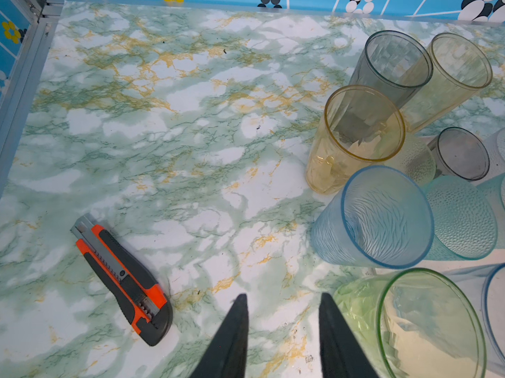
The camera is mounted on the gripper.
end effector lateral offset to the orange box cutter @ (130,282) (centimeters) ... 16.5 to the left
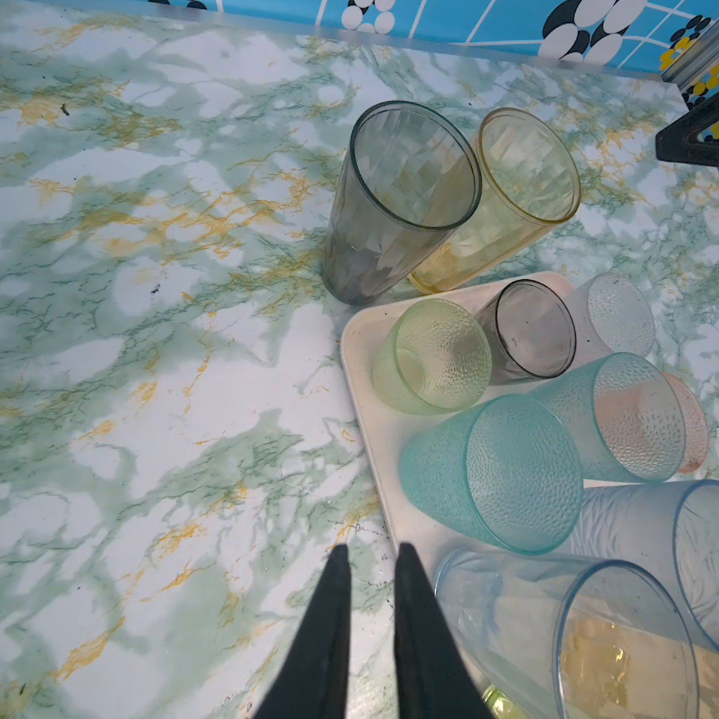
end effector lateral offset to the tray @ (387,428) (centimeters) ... 1.7 to the right
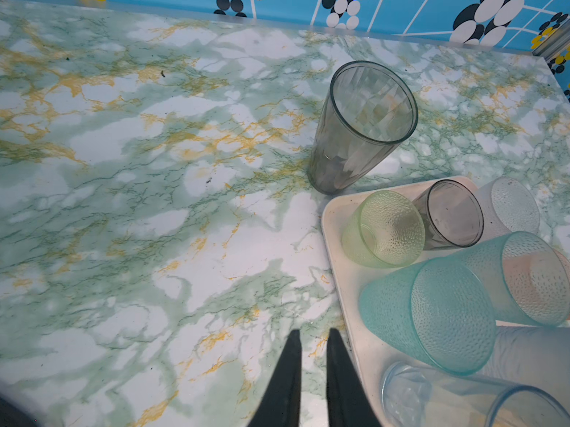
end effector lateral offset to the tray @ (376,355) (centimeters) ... 7.3 to the right
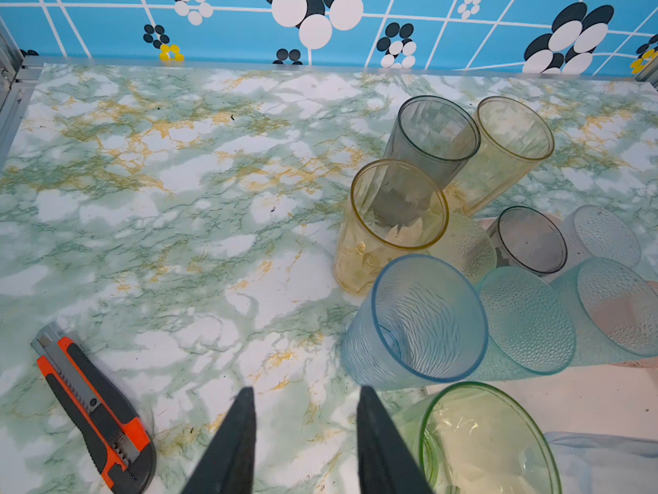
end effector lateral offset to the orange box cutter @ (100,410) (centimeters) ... 17.0 to the left
